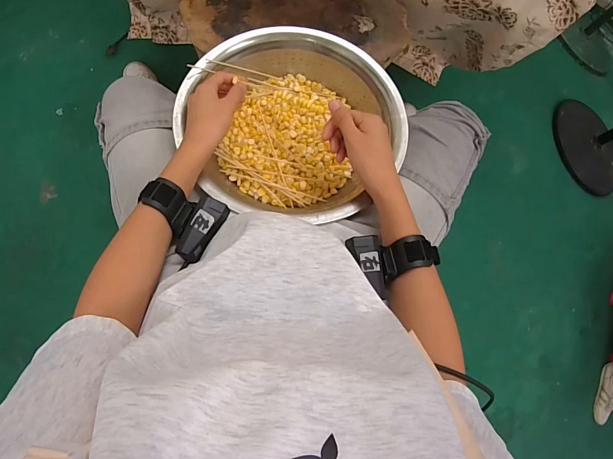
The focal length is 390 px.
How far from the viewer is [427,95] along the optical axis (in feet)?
3.910

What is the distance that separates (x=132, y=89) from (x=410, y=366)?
22.38 inches

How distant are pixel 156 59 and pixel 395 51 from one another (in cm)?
72.4

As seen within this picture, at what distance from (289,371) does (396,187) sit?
10.28 inches

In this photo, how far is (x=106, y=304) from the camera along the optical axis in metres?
0.309

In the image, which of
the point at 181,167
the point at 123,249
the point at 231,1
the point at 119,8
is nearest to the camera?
the point at 123,249

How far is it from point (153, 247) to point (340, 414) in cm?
25.0

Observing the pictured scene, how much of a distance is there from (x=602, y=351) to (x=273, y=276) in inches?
59.37

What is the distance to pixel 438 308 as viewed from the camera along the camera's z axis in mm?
376

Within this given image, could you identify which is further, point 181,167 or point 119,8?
point 119,8

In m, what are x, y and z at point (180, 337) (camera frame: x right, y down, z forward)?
(-0.093, 0.079, 0.268)

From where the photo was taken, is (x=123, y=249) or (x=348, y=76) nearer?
(x=123, y=249)

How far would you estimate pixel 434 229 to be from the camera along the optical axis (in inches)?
19.61

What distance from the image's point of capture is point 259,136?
0.555 meters

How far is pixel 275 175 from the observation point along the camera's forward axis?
1.755 ft

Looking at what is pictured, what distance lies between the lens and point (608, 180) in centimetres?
124.9

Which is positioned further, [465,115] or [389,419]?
[465,115]

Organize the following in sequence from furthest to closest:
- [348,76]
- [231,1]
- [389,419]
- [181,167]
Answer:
1. [231,1]
2. [348,76]
3. [181,167]
4. [389,419]

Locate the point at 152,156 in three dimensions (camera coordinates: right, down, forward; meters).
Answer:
(-0.199, -0.100, 0.475)

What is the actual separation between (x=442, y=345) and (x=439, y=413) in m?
0.162

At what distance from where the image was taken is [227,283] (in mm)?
329

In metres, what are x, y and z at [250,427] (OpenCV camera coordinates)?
(-0.029, 0.105, 0.185)

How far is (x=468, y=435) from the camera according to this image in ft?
0.732
